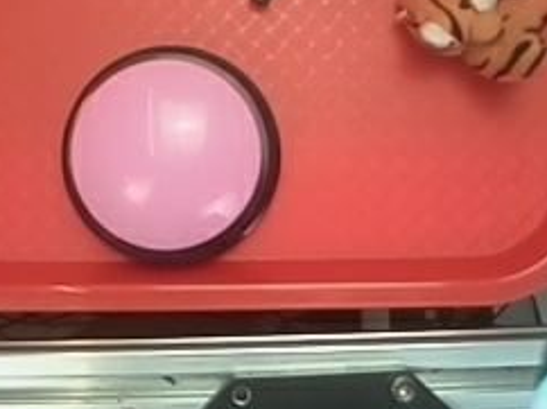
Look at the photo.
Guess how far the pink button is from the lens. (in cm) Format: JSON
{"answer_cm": 26.7}
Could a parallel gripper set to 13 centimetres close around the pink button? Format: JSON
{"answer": true}
